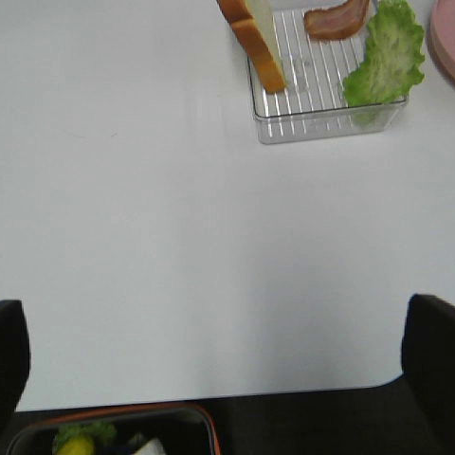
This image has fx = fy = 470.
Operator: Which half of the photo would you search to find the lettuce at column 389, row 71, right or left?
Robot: Right.
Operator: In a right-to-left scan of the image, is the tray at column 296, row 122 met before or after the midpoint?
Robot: Before.
